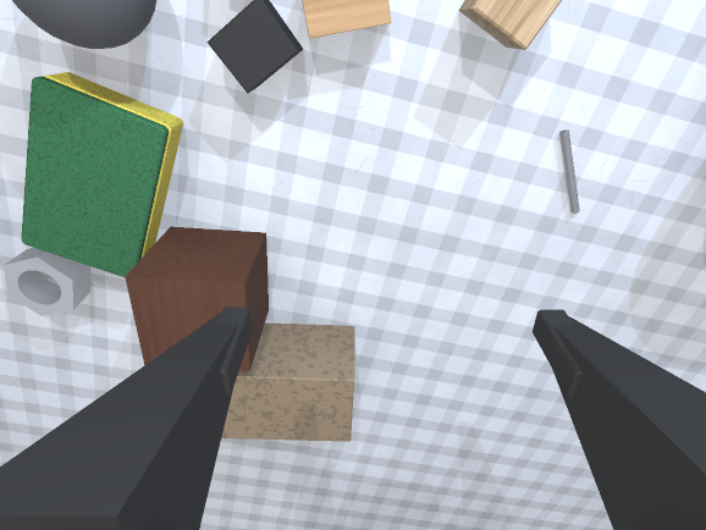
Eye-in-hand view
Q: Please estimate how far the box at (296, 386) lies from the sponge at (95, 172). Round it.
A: ~16 cm.
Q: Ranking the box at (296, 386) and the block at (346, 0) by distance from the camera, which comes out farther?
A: The box.
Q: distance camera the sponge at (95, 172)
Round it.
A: ~22 cm.
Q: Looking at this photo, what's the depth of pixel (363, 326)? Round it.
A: ~30 cm.
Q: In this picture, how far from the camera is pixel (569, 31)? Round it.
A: ~21 cm.
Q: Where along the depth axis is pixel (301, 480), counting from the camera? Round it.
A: ~39 cm.
